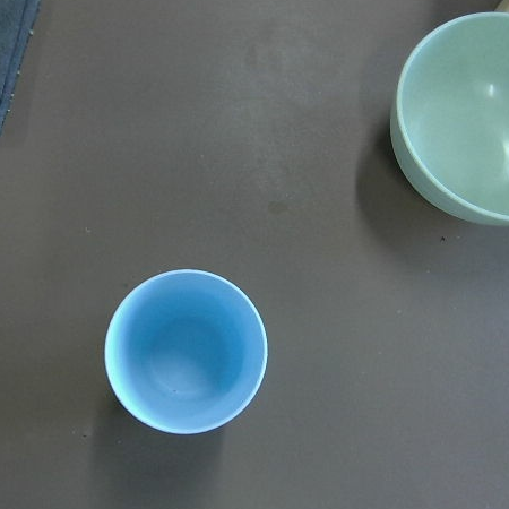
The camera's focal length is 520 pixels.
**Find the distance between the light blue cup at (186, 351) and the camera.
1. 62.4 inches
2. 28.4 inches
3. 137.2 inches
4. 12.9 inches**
4

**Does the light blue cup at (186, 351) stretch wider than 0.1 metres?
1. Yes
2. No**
2

